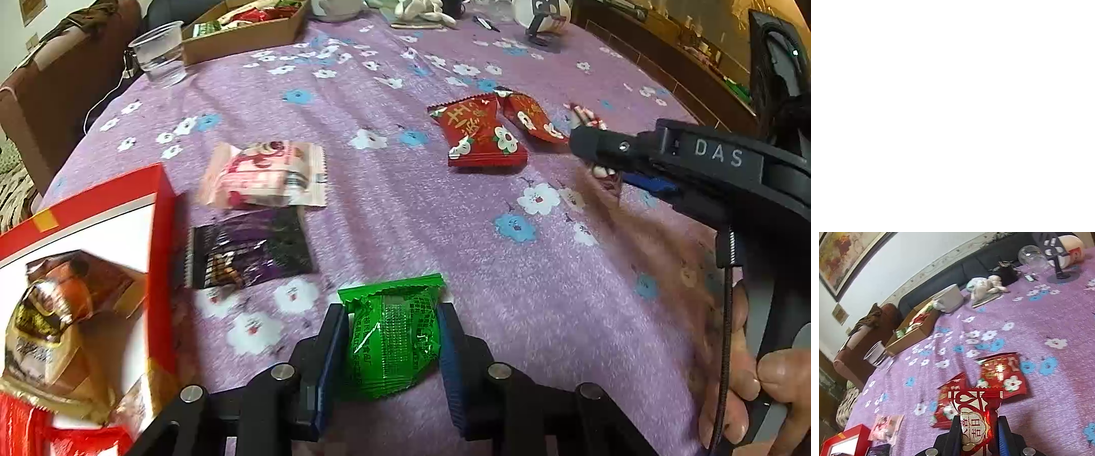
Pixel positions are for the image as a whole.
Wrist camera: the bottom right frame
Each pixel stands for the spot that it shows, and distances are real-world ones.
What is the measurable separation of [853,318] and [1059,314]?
8.448 feet

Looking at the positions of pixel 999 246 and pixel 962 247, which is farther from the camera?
pixel 962 247

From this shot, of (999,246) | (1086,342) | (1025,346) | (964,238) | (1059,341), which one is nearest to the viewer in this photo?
(1086,342)

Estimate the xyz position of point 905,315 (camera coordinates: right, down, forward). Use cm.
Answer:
(-53.2, -31.2, 165.1)

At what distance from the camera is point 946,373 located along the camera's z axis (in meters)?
0.258

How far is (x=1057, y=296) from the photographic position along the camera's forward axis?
25.4cm

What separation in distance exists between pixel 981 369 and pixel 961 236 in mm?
1610

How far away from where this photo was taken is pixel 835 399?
2.419m

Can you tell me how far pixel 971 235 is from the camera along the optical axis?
135.1cm

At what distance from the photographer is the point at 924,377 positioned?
290 mm

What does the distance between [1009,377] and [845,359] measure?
4.535 ft

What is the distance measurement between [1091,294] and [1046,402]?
0.721ft

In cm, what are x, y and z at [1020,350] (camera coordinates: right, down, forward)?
(8.2, 0.7, 20.4)

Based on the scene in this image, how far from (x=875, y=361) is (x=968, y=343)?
32.4 cm

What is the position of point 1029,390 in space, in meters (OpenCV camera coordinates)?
(0.073, 0.045, 0.152)

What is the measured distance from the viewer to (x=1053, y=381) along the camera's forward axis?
14.1 centimetres

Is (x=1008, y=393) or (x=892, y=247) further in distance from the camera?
(x=892, y=247)

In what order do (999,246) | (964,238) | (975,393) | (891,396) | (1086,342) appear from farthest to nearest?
(964,238), (999,246), (891,396), (1086,342), (975,393)

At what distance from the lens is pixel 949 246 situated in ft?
4.751

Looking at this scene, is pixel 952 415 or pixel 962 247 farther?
pixel 962 247

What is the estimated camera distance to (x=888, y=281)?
174.8 cm

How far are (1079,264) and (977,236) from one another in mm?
1333

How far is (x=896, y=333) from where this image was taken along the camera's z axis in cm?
60.6
